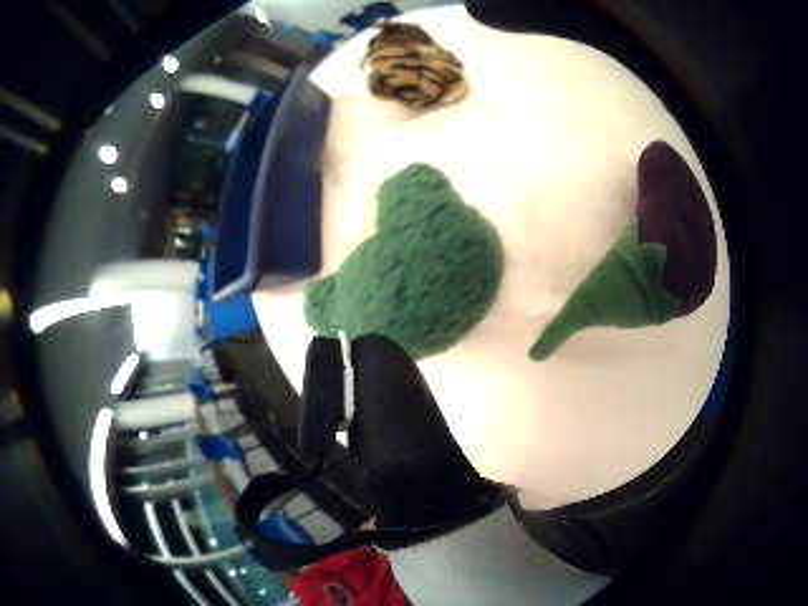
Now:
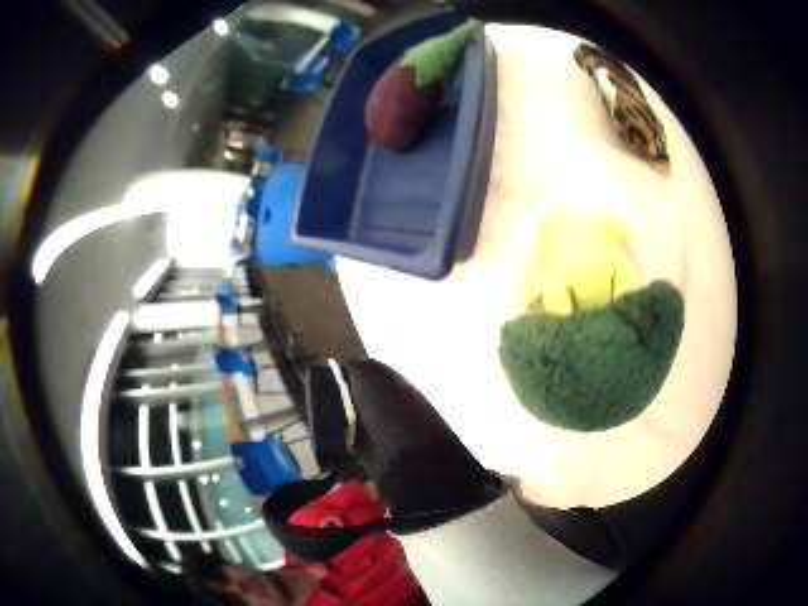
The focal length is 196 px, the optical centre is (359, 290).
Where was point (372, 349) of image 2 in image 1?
[290, 376]
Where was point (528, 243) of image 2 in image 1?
[351, 237]
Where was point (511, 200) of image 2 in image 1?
[334, 213]
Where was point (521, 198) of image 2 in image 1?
[340, 207]
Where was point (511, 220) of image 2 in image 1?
[337, 227]
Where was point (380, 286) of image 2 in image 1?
[280, 318]
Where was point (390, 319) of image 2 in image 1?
[291, 342]
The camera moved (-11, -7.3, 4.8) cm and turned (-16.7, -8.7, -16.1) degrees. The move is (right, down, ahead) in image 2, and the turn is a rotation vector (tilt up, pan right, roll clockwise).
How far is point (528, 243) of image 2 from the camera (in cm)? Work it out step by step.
Same point in image 1: (351, 237)
Lens distortion: too large to triangulate
Depth by eye ~ 14.4 cm
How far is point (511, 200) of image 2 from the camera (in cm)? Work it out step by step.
Same point in image 1: (334, 213)
Lens distortion: too large to triangulate
Depth by eye ~ 15.1 cm
